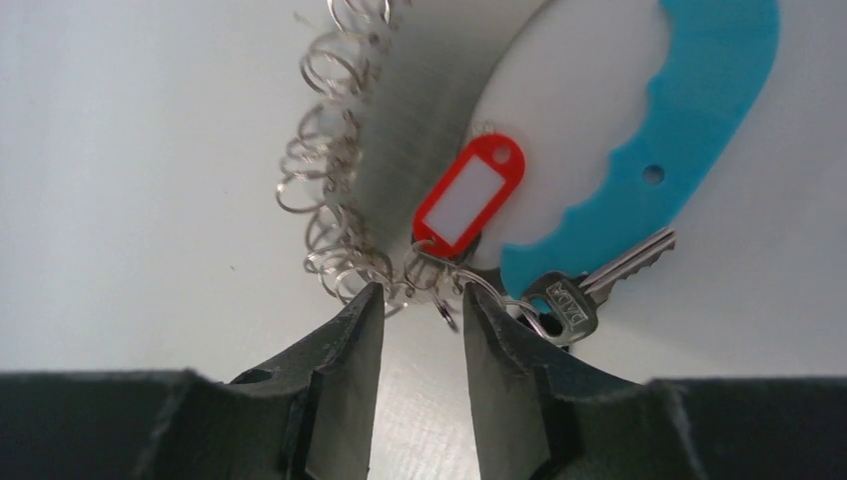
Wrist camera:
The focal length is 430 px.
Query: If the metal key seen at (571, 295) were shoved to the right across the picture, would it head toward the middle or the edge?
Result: The edge.
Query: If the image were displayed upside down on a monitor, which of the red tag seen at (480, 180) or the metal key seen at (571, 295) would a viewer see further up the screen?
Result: The metal key.
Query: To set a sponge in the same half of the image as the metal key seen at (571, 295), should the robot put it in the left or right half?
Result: Right.
